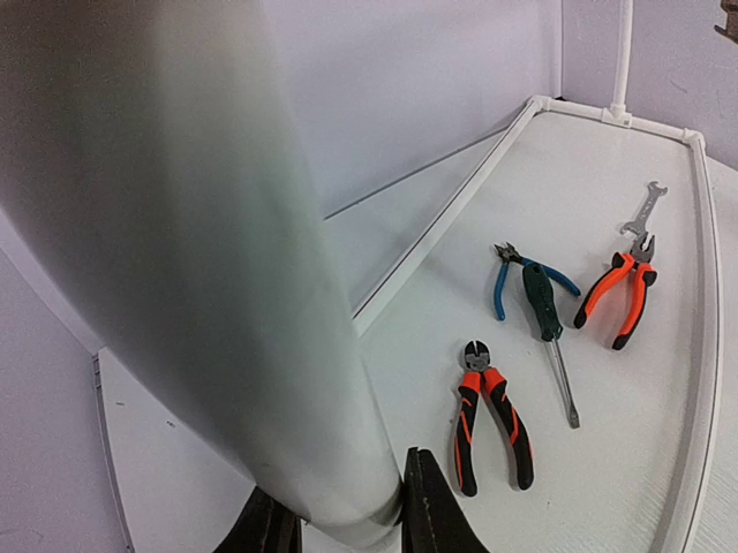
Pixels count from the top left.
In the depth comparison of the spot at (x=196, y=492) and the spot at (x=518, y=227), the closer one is the spot at (x=196, y=492).
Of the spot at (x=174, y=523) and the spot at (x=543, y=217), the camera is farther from the spot at (x=543, y=217).
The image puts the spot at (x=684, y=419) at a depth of 27.0 cm.
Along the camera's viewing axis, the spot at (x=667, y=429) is 27.1 cm out.
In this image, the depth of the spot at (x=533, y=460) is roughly 29.3 cm.
